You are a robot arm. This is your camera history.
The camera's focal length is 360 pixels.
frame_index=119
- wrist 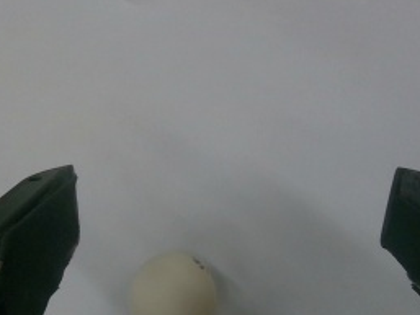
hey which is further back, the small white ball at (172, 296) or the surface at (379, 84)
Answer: surface at (379, 84)
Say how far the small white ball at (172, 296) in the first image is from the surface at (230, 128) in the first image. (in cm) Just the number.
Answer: 12.2
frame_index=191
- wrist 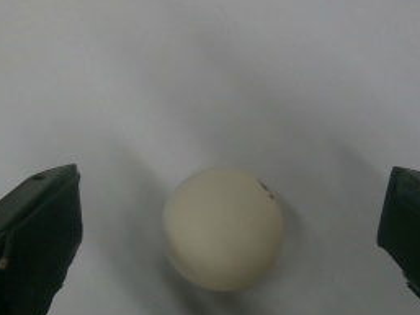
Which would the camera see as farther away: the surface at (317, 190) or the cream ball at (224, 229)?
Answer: surface at (317, 190)
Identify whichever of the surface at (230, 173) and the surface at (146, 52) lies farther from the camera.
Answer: surface at (146, 52)
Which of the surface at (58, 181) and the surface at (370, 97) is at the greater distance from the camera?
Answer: surface at (370, 97)
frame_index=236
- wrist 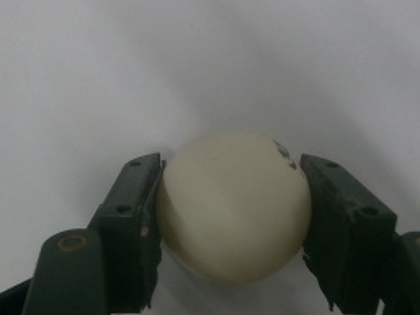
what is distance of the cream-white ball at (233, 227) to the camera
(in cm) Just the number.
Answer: 8.0
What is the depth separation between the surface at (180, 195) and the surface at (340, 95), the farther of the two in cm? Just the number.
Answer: 3.9
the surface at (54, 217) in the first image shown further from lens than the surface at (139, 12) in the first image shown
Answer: no
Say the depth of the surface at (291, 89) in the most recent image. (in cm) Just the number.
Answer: 12.2
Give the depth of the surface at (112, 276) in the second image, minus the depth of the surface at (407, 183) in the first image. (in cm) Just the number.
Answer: 5.0
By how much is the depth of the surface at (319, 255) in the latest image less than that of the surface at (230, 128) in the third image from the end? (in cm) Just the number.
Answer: 15.2
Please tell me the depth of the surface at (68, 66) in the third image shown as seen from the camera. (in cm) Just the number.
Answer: 11.7
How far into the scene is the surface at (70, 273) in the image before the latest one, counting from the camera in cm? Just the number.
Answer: 13.3
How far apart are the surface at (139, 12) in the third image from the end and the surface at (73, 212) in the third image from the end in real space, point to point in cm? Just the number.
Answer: 25.3
